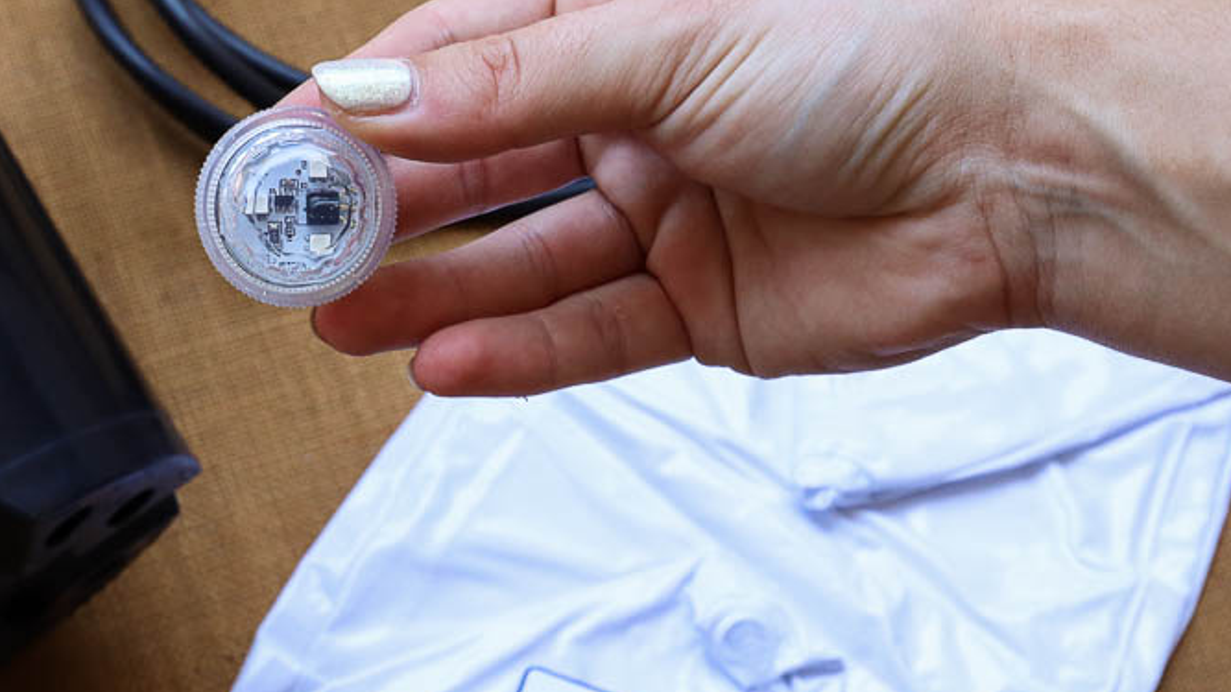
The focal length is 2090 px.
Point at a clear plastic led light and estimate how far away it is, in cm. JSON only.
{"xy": [296, 209], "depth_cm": 37.2}
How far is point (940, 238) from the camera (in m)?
0.385
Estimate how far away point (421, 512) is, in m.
0.470
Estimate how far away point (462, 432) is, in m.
0.478
